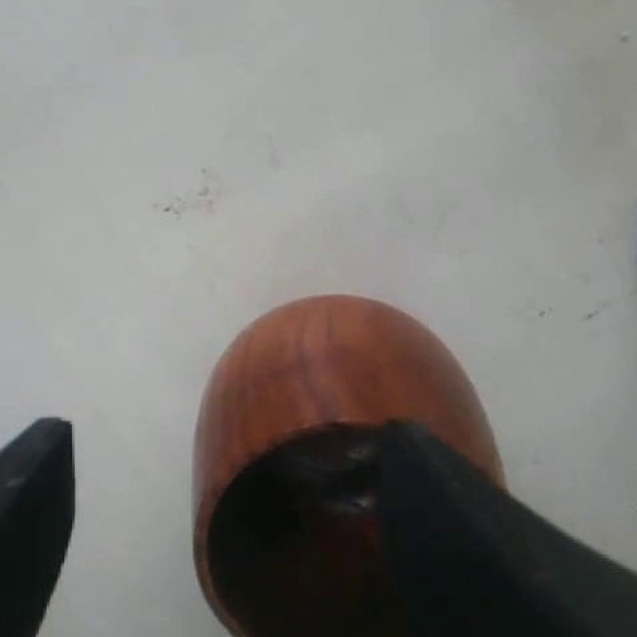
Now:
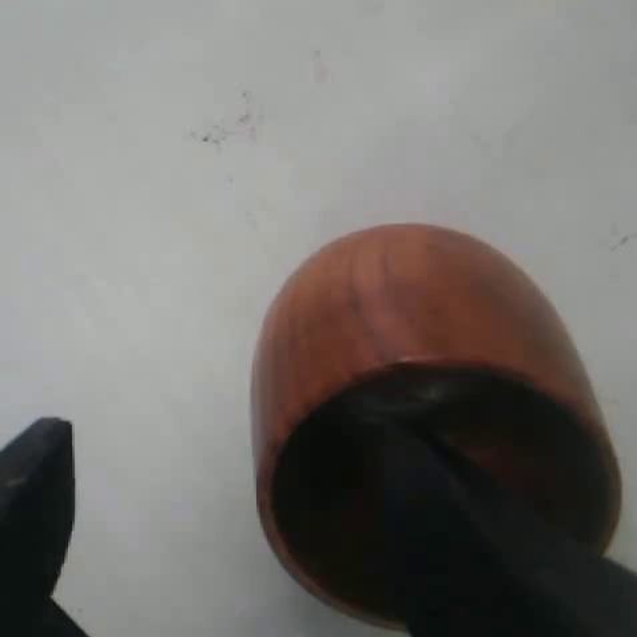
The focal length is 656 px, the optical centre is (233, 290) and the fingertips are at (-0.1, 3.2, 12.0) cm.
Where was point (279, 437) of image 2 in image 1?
[222, 481]
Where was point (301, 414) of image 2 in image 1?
[244, 462]
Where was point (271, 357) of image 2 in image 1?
[220, 406]
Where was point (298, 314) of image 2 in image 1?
[248, 369]
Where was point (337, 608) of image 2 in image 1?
out of view
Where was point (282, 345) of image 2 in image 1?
[231, 395]
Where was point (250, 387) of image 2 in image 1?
[195, 434]
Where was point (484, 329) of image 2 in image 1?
[411, 395]
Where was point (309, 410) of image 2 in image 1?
[252, 458]
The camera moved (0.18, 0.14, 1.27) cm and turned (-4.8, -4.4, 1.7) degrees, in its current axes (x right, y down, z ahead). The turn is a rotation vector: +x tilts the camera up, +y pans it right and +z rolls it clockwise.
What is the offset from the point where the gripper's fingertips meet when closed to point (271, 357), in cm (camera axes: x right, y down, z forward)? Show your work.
Match in image 1: (220, 406)
Lens distortion: small
With the camera's turn undone = (220, 406) rotated by (4.8, 4.4, -1.7) degrees = (273, 350)
Parallax in y = 350 - 357 = -7 px, too small to triangulate
Depth: about 13.8 cm
Right of the camera = (x - centre x) * depth / focal length = (271 - 233) * 13.8 / 656 = 0.8 cm
Down from the camera = (y - centre y) * depth / focal length = (357 - 290) * 13.8 / 656 = 1.4 cm
From the fingertips = (right, down, depth) - fingertips = (0.8, 1.4, 13.8) - (-0.1, 3.2, 12.0) = (0.9, -1.8, 1.8) cm
Would closing now pinch that exact spot? no
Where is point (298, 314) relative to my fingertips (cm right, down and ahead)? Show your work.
Match in image 1: (248, 369)
Lens distortion: small
With the camera's turn undone = (248, 369) rotated by (4.8, 4.4, -1.7) degrees = (300, 313)
Parallax in x = 300 - 298 = 2 px, too small to triangulate
Depth: about 13.9 cm
Right of the camera = (x - centre x) * depth / focal length = (298 - 233) * 13.9 / 656 = 1.4 cm
Down from the camera = (y - centre y) * depth / focal length = (314 - 290) * 13.9 / 656 = 0.5 cm
From the fingertips = (right, down, depth) - fingertips = (1.4, 0.5, 13.9) - (-0.1, 3.2, 12.0) = (1.5, -2.7, 1.9) cm
Would closing now pinch that exact spot? no
